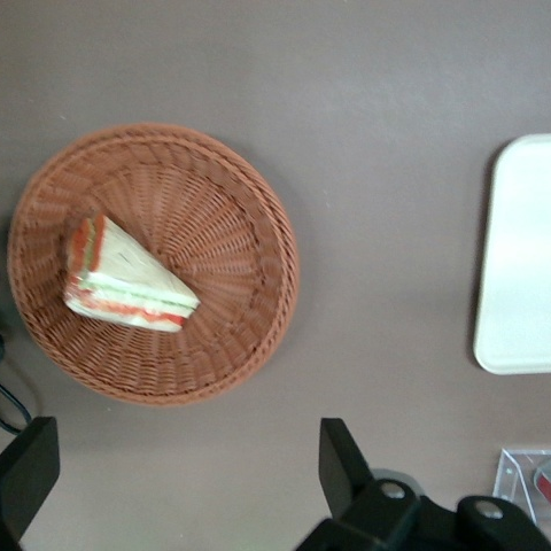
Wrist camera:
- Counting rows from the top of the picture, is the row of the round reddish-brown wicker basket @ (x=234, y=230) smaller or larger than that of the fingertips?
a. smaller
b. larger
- a.
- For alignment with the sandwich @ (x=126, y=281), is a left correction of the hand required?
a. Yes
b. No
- a.
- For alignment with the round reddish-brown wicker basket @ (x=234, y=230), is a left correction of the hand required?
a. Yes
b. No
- b.
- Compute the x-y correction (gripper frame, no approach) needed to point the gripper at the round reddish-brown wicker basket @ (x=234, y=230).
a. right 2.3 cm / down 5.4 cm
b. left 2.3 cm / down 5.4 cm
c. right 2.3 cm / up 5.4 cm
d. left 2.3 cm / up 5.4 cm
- c.
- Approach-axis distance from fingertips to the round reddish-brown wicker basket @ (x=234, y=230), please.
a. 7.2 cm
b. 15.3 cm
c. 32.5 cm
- c.
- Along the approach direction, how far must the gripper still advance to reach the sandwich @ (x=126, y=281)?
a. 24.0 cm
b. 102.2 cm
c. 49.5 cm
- a.
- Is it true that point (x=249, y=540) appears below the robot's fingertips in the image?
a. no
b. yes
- b.
